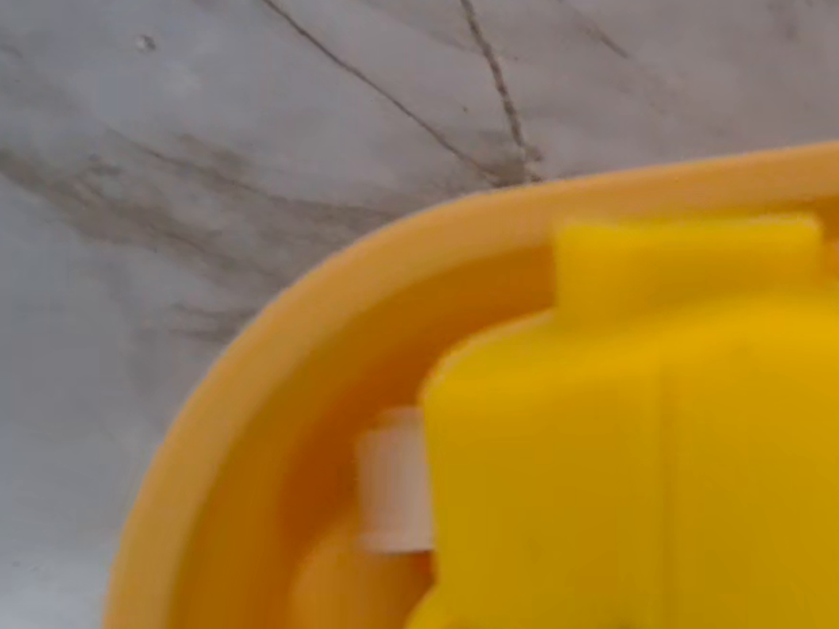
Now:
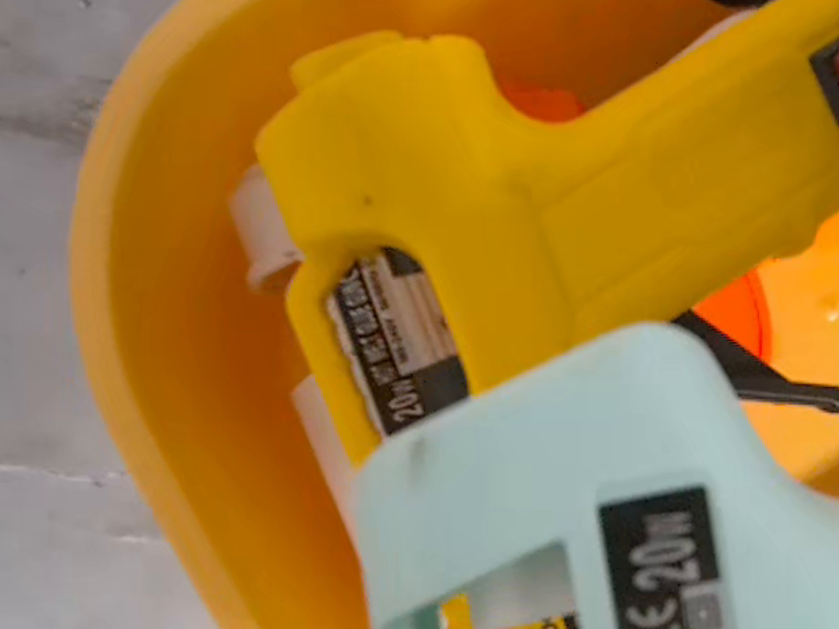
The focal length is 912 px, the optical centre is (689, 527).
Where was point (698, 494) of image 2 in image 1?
moved
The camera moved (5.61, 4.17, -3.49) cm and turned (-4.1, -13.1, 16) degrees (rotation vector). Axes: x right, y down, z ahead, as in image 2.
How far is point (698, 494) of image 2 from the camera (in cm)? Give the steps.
In image 1: it moved, so can't triangulate
Depth ≈ 7.0 cm
